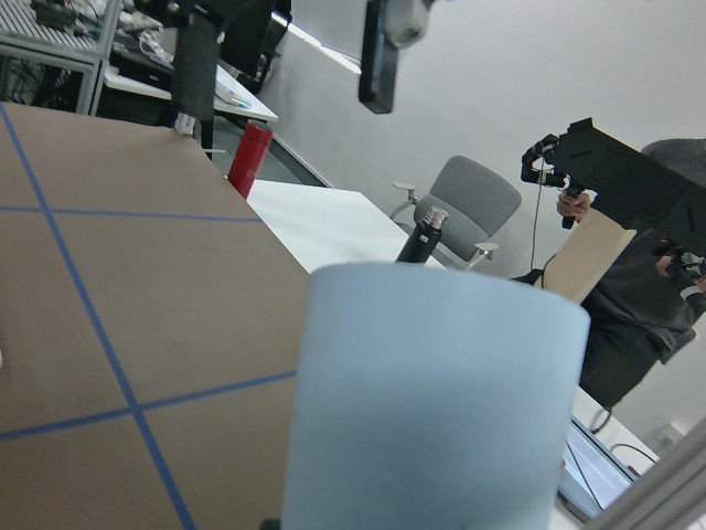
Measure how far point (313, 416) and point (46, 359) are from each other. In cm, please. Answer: 55.7cm.
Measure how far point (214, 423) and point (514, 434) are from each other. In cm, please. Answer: 53.7cm.
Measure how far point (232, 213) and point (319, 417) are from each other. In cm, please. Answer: 95.9cm.
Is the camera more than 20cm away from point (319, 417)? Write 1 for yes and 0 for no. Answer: 0
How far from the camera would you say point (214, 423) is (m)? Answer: 0.589m.
